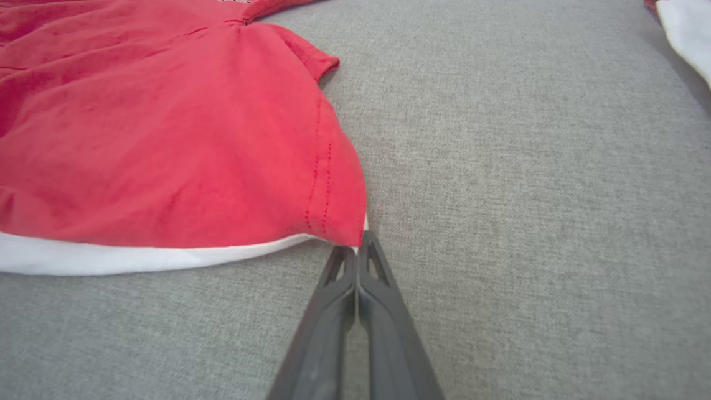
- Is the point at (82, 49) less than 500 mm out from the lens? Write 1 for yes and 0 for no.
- 1
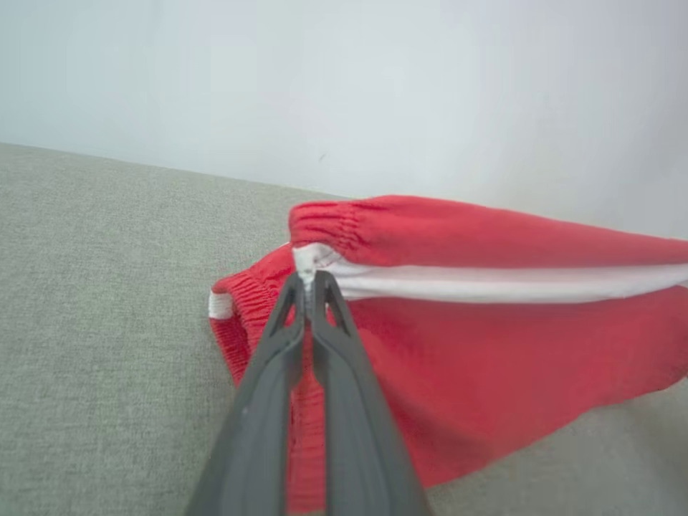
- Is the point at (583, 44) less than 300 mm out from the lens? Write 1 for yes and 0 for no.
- 0
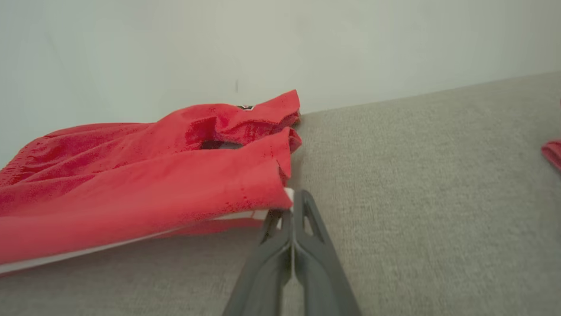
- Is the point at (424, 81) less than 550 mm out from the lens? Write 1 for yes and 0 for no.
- 1
